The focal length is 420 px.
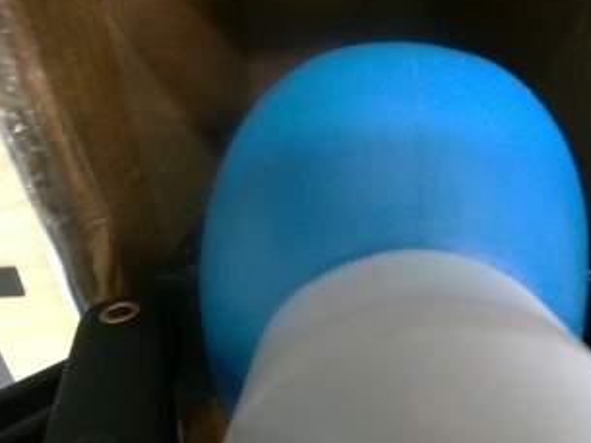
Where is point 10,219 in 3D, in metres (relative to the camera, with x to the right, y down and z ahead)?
(-0.176, -0.001, 0.269)

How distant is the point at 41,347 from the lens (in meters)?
0.310

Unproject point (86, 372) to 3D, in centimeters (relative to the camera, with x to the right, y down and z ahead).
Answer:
(-3.5, 2.6, 7.3)

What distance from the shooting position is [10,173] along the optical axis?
0.256 metres

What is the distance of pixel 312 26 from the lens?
8.68 inches

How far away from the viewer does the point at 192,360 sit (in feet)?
0.312

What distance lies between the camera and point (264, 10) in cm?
21.9

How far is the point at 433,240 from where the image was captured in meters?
0.071

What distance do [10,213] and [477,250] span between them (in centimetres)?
28.5

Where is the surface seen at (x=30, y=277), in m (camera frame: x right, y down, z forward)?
(-0.175, 0.037, 0.287)

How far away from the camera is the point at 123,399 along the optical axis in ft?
0.222

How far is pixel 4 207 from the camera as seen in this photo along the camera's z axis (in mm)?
266

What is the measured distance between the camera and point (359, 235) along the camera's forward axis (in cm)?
7.3
